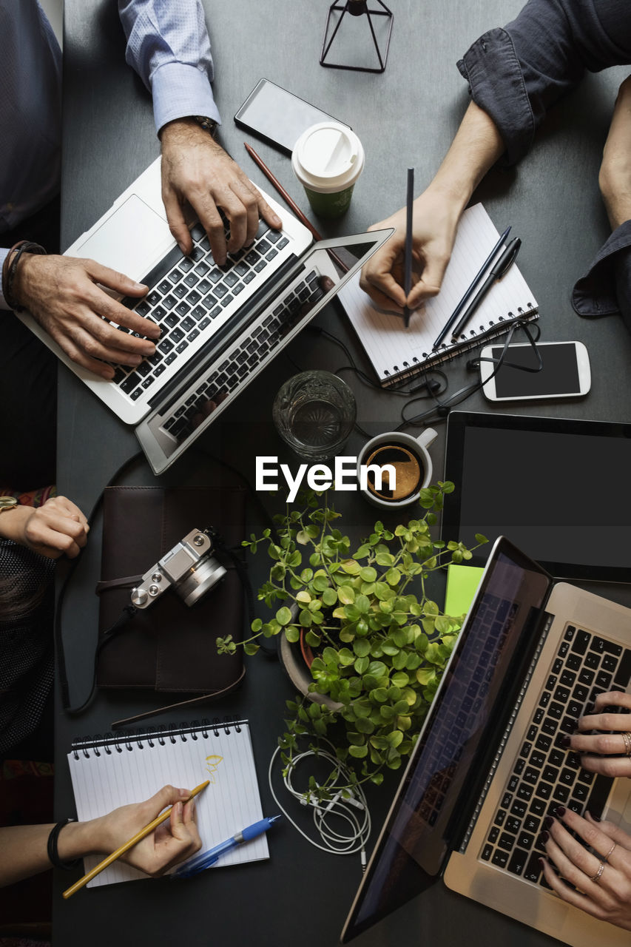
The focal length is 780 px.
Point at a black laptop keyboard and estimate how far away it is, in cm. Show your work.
Location: (549, 757)
Edge pixels: (510, 871), (598, 636)
Span in pixels = sqrt((598 - 510)^2 + (871 - 636)^2) = 251 px
Real span ≈ 27.4 cm
Distance from the camera = focal length * real span / span in pixels = 780 * 27.4 / 251 = 85.1 cm
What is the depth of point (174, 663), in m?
0.872
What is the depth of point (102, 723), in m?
0.886
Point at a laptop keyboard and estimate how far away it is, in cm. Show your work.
Location: (192, 298)
Edge pixels: (115, 384), (264, 223)
Span in pixels = sqrt((264 - 115)^2 + (384 - 223)^2) = 219 px
Real span ≈ 25.5 cm
Distance from the camera = focal length * real span / span in pixels = 780 * 25.5 / 219 = 90.8 cm
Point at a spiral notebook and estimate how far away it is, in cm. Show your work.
Location: (429, 319)
Edge pixels: (368, 355), (515, 264)
Span in pixels = sqrt((515 - 368)^2 + (355 - 264)^2) = 173 px
Real span ≈ 20.5 cm
Distance from the camera = focal length * real span / span in pixels = 780 * 20.5 / 173 = 92.4 cm
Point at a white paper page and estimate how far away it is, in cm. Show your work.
Location: (178, 772)
Edge pixels: (72, 785), (258, 789)
Span in pixels = sqrt((258 - 72)^2 + (789 - 785)^2) = 186 px
Real span ≈ 20.7 cm
Distance from the camera = focal length * real span / span in pixels = 780 * 20.7 / 186 = 86.8 cm
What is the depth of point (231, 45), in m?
0.983
